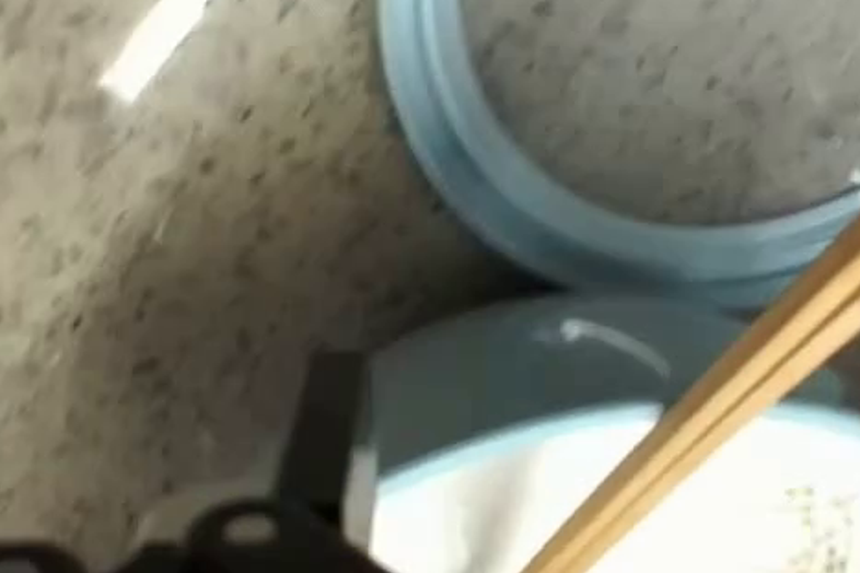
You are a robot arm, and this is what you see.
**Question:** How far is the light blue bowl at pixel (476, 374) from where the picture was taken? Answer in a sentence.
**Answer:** From the lens, the light blue bowl at pixel (476, 374) is about 29.5 centimetres away.

